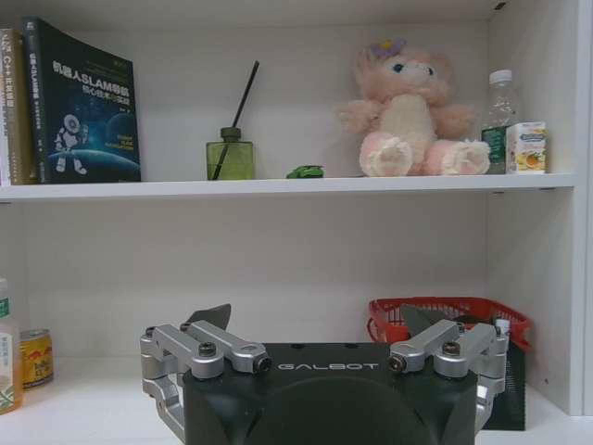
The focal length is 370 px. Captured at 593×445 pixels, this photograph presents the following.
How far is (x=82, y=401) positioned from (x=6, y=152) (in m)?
0.409

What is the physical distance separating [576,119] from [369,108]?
295 millimetres

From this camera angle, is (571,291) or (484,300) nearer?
(571,291)

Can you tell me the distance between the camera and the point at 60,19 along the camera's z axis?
666 millimetres

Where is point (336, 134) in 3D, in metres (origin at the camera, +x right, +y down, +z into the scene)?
(0.078, -0.187, 0.728)

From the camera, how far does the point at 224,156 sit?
695 mm

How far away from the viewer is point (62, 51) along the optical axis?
23.04 inches

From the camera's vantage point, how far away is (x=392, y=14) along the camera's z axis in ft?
2.223

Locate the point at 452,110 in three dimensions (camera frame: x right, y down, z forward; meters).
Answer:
(0.270, -0.205, 0.631)

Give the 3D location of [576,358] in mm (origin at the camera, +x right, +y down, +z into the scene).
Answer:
(393, 182, 509)

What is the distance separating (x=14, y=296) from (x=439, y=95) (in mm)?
851

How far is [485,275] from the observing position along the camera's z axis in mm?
742

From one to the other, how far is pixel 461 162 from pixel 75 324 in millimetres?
797

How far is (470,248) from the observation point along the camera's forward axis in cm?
73.9

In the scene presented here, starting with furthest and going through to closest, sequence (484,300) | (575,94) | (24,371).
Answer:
(484,300) > (24,371) > (575,94)

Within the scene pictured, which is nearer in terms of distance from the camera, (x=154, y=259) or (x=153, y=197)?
(x=153, y=197)

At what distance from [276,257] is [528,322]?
1.486 feet

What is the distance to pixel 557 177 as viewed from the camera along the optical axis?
0.495 metres

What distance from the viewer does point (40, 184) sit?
21.83 inches

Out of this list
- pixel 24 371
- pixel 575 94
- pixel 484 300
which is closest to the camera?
pixel 575 94

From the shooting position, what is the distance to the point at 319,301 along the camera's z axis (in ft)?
2.451

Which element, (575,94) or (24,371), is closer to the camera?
(575,94)

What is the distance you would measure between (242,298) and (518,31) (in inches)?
27.45
